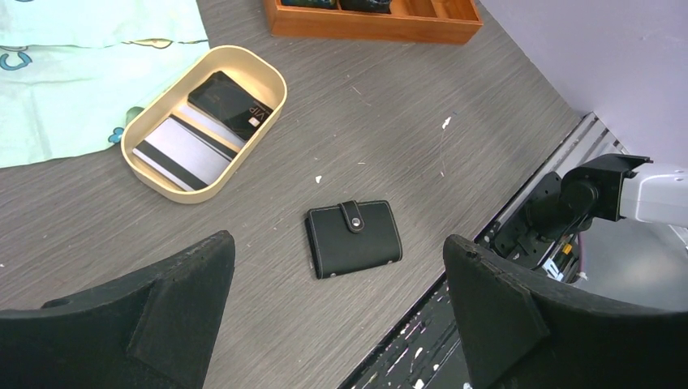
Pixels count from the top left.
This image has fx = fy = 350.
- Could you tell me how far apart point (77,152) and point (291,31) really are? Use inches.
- I'd say 11.7in.
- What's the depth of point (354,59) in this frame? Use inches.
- Close to 20.3in.
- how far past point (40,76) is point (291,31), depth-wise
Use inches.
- By about 4.8in.
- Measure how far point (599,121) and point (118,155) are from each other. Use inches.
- Straight line: 31.6in.
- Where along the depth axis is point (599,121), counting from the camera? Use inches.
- Roughly 26.5in from the viewpoint.
